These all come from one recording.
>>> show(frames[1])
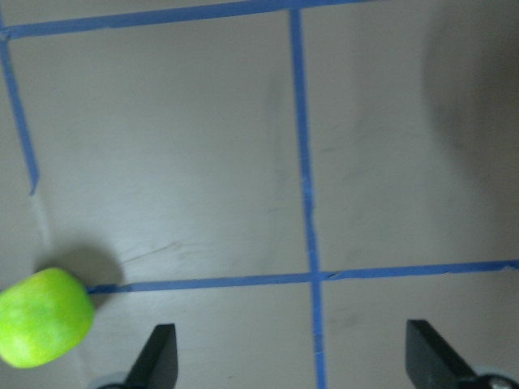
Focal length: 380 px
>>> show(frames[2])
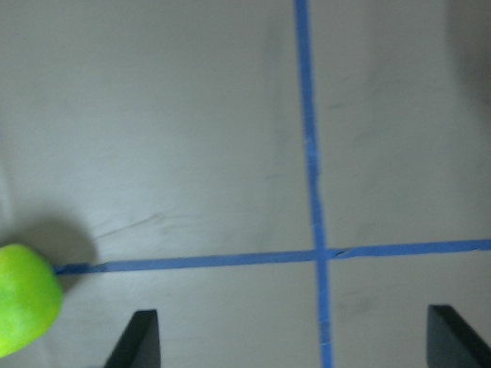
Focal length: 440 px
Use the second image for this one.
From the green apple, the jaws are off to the right as seen in the photo.
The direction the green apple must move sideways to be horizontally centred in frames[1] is right.
